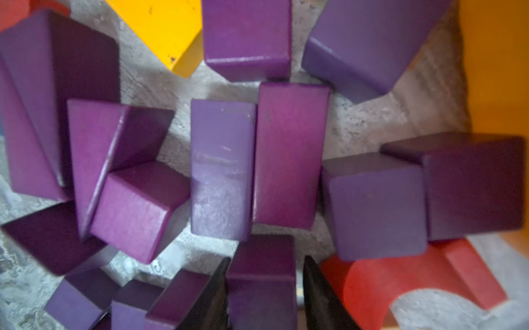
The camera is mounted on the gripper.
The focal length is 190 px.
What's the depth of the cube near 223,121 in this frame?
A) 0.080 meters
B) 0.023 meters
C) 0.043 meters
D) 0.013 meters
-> A) 0.080 meters
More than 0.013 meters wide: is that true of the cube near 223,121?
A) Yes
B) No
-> A) Yes
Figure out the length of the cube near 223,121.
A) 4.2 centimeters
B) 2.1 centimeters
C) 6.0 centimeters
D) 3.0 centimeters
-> C) 6.0 centimeters
